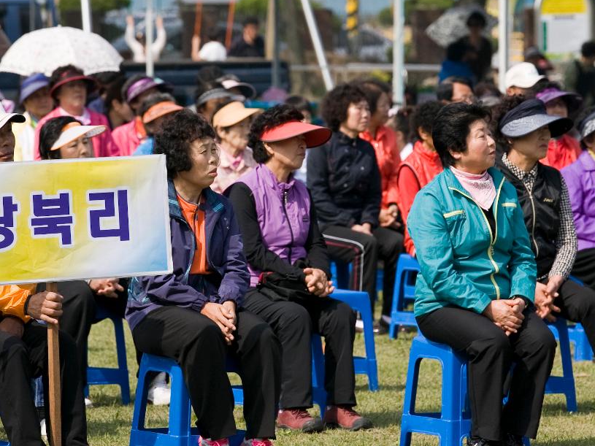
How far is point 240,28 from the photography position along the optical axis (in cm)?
4674

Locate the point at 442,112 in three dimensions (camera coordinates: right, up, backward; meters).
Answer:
(0.65, 0.50, -12.63)

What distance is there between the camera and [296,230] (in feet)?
47.0

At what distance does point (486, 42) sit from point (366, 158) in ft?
48.7

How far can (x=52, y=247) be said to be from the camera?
10686 millimetres

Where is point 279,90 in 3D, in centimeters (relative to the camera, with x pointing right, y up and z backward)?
(-18, 133, -2826)

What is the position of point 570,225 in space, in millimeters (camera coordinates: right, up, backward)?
(1437, -15, -14757)

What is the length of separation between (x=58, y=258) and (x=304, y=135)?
3700 millimetres

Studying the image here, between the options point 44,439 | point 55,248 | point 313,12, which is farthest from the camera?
point 313,12

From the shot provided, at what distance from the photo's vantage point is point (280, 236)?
14236mm

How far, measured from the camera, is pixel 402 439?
1267cm

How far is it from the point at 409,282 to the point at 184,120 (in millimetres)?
7247

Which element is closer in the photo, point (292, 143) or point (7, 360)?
point (7, 360)

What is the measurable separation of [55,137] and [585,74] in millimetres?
21311

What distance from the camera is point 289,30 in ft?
149

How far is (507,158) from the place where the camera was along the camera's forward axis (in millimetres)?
14687

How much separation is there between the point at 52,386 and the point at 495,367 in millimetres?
2075

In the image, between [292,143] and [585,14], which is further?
[585,14]

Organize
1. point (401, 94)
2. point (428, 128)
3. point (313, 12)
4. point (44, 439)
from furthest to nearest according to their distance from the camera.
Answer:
point (313, 12)
point (401, 94)
point (428, 128)
point (44, 439)

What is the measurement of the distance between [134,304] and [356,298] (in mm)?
3664

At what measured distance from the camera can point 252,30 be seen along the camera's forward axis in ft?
136

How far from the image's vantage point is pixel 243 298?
12.5 m

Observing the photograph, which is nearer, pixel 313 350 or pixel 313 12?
pixel 313 350
